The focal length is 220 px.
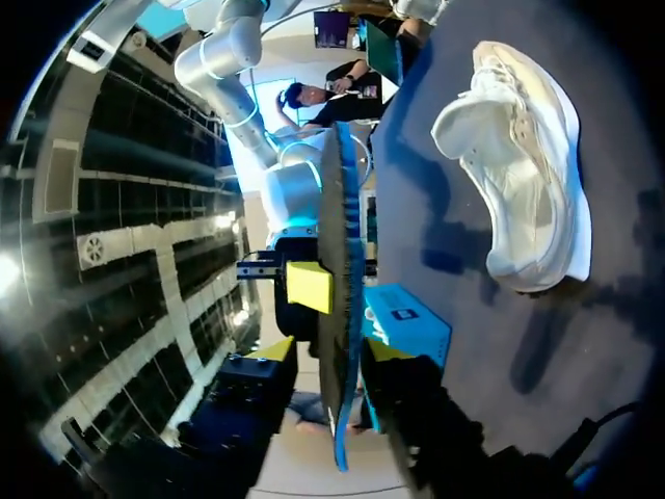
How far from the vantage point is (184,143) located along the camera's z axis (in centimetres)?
405.0

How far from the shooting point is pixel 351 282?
68mm

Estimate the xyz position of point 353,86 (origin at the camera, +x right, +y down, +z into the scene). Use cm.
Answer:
(15.1, -109.0, 112.1)

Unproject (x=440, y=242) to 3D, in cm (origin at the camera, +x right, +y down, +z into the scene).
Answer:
(23.9, -2.5, 43.8)

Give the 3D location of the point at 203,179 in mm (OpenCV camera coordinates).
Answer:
(-3419, -2013, 4943)

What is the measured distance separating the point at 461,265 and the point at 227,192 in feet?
22.436

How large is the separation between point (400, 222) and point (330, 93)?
1111 millimetres

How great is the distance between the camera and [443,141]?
0.145 metres

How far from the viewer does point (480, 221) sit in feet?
0.959

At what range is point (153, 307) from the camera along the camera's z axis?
334.3 cm

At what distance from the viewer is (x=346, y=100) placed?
118.0 cm

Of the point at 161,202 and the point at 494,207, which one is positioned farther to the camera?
the point at 161,202

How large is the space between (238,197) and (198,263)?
2.445 m

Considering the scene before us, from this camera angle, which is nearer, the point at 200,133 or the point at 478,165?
the point at 478,165

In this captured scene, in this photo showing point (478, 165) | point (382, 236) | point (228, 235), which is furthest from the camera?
point (228, 235)

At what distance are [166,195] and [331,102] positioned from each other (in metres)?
4.482

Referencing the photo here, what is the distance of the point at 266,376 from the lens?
7.1 cm

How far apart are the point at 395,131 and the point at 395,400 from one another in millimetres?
757

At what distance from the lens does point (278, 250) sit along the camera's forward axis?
0.210 m

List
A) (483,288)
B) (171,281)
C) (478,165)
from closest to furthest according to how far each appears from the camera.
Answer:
(478,165) → (483,288) → (171,281)

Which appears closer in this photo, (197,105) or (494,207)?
(494,207)

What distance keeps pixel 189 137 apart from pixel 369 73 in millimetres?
5286

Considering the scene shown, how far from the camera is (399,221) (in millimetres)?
703
